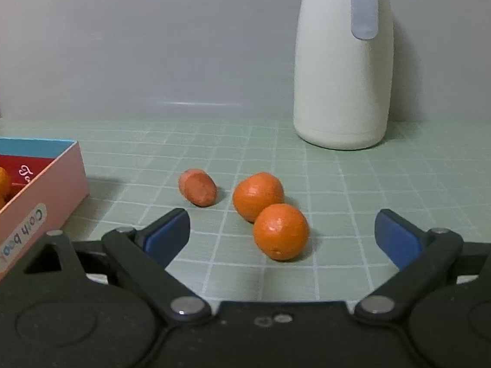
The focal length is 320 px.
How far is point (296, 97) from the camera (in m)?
0.42
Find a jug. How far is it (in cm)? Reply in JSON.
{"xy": [343, 62], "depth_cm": 35.4}
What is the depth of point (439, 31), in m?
0.46
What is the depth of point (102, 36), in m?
0.49
